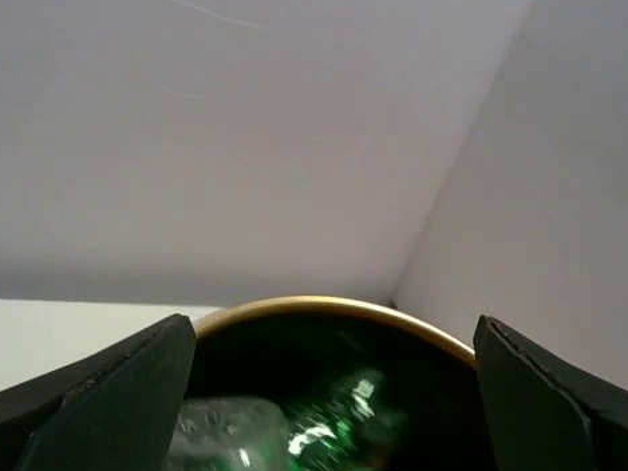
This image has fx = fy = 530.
how far away is pixel x=307, y=14 from the camera in this shot
Report lengths in inches. A rough figure will do. Answer in JSON. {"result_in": 20}
Need to know the nearer one: pixel x=301, y=394 or pixel x=383, y=216. Answer in JSON. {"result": "pixel x=301, y=394"}
How far do you reckon pixel x=383, y=216 is from pixel x=81, y=230 (inches)? A rough figure will do. Answer in JSON. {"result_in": 14}
Work out how far pixel x=480, y=246 is from the camera's viewpoint. Report lengths in inches. A rough figure will do. Answer in JSON. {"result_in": 23}
How far is pixel x=81, y=230 from where the picture was taken (inches)? A rough figure will do. Answer in JSON. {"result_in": 23}
Give me the depth of pixel x=391, y=38. Report lengths in inches. A rough figure will do. Answer in JSON. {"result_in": 21}
